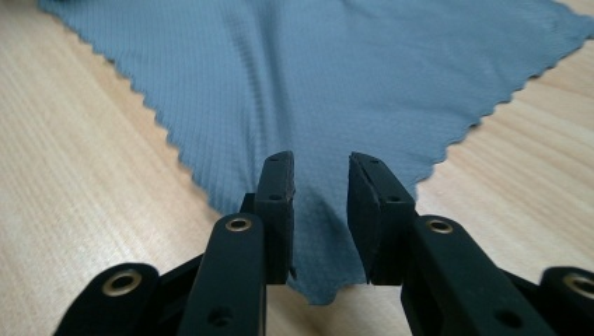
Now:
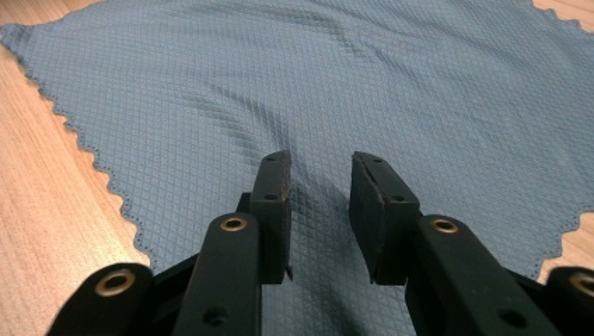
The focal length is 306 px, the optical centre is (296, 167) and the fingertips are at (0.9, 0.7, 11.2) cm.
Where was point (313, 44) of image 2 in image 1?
out of view
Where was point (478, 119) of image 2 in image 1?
[422, 47]
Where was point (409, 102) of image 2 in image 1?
[367, 36]
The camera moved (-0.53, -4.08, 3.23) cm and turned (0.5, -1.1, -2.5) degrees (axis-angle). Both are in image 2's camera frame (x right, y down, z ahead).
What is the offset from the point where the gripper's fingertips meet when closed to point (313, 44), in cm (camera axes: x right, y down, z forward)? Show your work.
Same point in image 1: out of view, so can't triangulate
Estimated depth ~ 15.8 cm
Right of the camera = (x - centre x) * depth / focal length = (313 - 296) * 15.8 / 306 = 0.9 cm
Down from the camera = (y - centre y) * depth / focal length = (44 - 167) * 15.8 / 306 = -6.4 cm
From the fingertips = (right, down, depth) - fingertips = (0.9, -6.4, 15.8) - (0.9, 0.7, 11.2) = (0.0, -7.1, 4.6) cm
Between the fingers? no
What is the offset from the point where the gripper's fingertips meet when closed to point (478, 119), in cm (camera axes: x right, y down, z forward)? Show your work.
Same point in image 1: (422, 47)
Lens distortion: small
With the camera's turn undone = (422, 47) rotated by (-0.5, 1.1, 2.5) degrees = (434, 55)
Disparity in y = 55 - 119 = -64 px
Pixels from centre = 55 - 167 = -112 px
Depth = (focal length * move down - pixels from centre * move ahead) / disparity = (306 * (-4.08) - (-112) * 3.23) / (-64) = (-1248.48 - (-361.76)) / (-64) = -886.72 / (-64) = 13.9 cm
Right of the camera = (x - centre x) * depth / focal length = (478 - 296) * 13.9 / 306 = 8.3 cm
Down from the camera = (y - centre y) * depth / focal length = (119 - 167) * 13.9 / 306 = -2.2 cm
From the fingertips = (right, down, depth) - fingertips = (8.3, -2.2, 13.9) - (0.9, 0.7, 11.2) = (7.4, -2.9, 2.7) cm
Between the fingers? no
